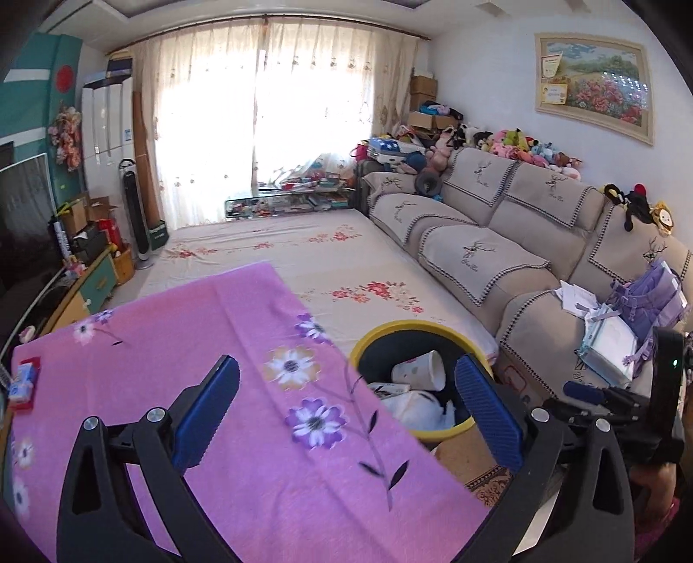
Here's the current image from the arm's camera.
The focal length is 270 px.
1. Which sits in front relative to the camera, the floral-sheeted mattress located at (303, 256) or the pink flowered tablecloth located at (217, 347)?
That's the pink flowered tablecloth.
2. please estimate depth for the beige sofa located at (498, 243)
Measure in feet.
It's 4.3 ft away.
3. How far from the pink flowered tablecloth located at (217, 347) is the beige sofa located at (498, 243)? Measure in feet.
Looks like 4.8 ft.
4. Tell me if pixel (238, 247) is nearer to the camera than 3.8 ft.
No.
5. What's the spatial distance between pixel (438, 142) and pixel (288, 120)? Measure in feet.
approx 4.9 ft
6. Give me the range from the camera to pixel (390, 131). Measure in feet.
Approximately 8.5 ft.
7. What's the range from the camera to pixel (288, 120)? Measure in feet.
Somewhere near 7.5 ft.
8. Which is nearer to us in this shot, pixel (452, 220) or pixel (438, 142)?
It's pixel (452, 220).
